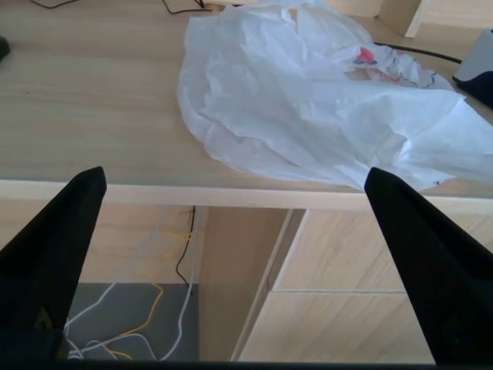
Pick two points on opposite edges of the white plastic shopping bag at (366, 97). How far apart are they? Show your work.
Physical span ≈ 25.6 cm
Edges: (180, 74), (476, 112)
Apparent span = sqrt((476 - 180)^2 + (112 - 74)^2) = 298 px
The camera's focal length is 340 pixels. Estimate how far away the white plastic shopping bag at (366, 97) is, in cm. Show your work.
Distance = focal length * physical span / apparent span = 340 * 25.6 / 298 = 29.2 cm
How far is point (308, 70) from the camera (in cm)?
38.5
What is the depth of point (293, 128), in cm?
28.6
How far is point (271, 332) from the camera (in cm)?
47.4
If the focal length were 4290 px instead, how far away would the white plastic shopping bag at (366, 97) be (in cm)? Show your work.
Distance = focal length * physical span / apparent span = 4290 * 25.6 / 298 = 368.5 cm
